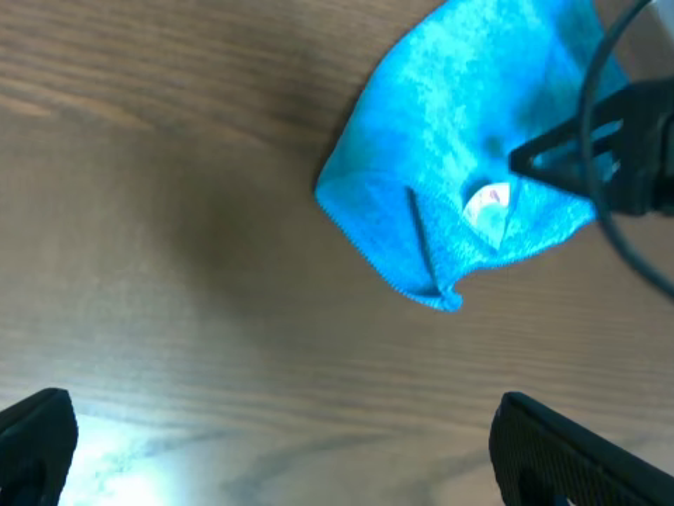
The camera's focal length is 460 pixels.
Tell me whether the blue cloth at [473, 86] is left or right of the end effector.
right
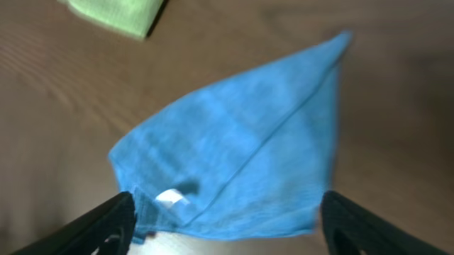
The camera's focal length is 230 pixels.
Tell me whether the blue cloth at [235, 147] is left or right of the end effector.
right
